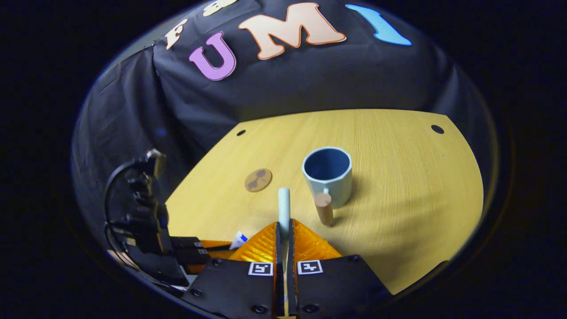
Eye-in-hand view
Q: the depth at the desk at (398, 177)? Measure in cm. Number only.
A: 22.4
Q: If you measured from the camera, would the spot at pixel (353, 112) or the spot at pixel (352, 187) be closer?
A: spot at pixel (352, 187)
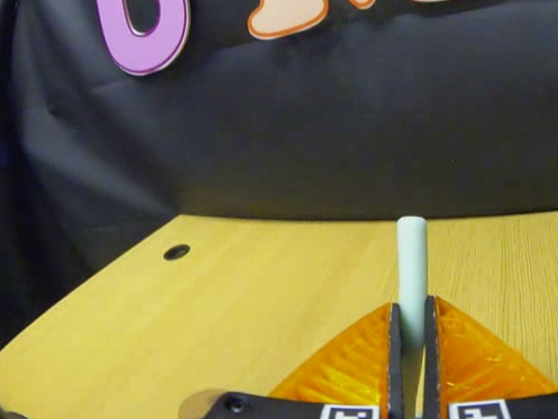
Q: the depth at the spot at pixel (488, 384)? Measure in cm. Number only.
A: 7.8
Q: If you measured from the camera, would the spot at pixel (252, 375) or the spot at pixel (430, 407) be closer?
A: spot at pixel (430, 407)
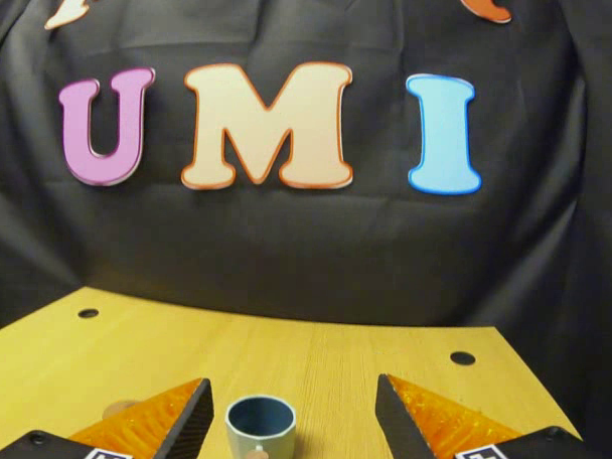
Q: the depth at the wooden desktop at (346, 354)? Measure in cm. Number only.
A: 54.9
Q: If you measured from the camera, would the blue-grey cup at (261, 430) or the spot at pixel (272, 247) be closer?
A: blue-grey cup at (261, 430)
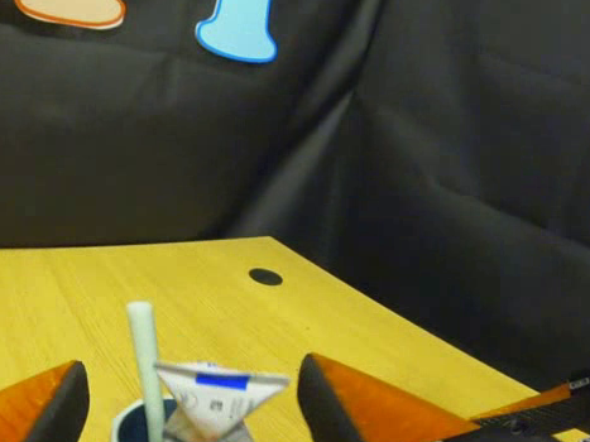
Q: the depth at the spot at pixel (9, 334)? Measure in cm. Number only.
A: 32.2
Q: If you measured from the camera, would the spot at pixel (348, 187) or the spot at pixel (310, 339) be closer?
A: spot at pixel (310, 339)
